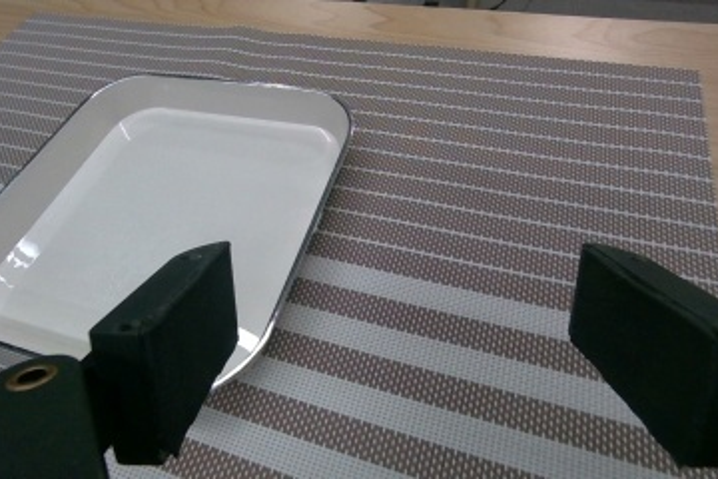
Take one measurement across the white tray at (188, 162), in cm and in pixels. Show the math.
Real size ≈ 14.3 cm
Edge pixels: (3, 193), (306, 243)
Size in pixels = √((306 − 3)² + (243 − 193)²) = 307 px
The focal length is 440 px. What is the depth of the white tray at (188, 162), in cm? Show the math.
Distance = focal length × real size ÷ size in pixels = 440 × 14.3 ÷ 307 = 20.5 cm
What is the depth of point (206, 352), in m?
0.080
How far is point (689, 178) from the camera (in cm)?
18.4
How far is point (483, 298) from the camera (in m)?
0.164
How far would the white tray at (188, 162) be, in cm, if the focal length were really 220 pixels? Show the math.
Distance = focal length × real size ÷ size in pixels = 220 × 14.3 ÷ 307 = 10.2 cm
